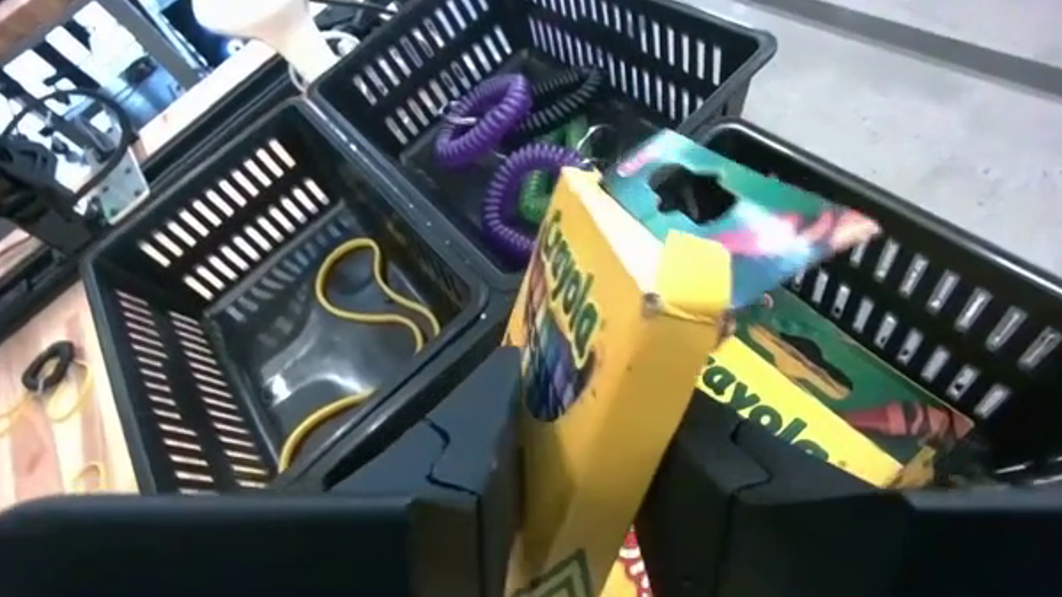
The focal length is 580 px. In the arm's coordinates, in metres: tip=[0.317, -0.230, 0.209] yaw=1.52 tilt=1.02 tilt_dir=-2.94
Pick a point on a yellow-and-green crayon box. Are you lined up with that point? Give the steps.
Yellow-and-green crayon box: at (595, 321)
Where the gripper would land if lowered vertically: (576, 377)
Error right in the picture: about 0.013 m
Error up in the picture: about -0.009 m (measured in the arm's xy plane; from this camera angle, the point appears above the landing spot)
Picture right, in the arm's axes = (cos(yaw), sin(yaw)) = (cos(1.52), sin(1.52)) = (0.051, 0.999)
Picture up, in the arm's axes = (-sin(yaw), cos(yaw)) = (-0.999, 0.051)
Move = error right * picture right + error up * picture up = 0.013 * (0.051, 0.999) + (-0.009) * (-0.999, 0.051) = (0.010, 0.013) m
Target = tip + move = (0.317, -0.230) + (0.010, 0.013) = (0.327, -0.217) m
Distance to move = sqrt(0.010^2 + 0.013^2) = 0.016 m
Lined up (within 0.02 m)? 0.016 < 0.02, so yes
